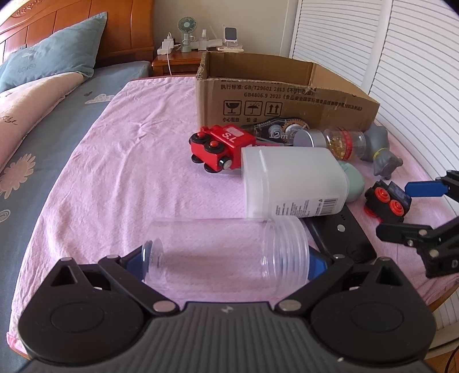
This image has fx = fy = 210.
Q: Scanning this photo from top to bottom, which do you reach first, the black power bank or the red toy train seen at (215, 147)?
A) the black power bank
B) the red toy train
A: B
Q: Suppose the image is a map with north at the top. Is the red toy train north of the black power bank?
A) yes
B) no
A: A
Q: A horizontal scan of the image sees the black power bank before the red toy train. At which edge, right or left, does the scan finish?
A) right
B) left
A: B
